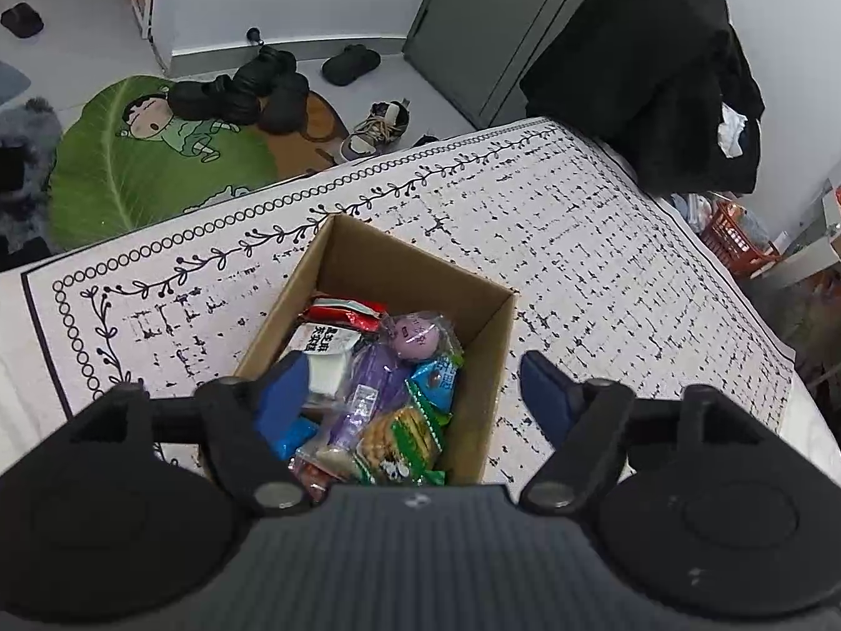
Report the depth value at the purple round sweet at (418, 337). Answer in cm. 32.9
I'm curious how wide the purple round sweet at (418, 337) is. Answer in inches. 1.3
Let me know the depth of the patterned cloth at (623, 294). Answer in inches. 20.8
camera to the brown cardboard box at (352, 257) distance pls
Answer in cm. 35.6
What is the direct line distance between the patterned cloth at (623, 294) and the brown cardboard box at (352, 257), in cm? 35.4
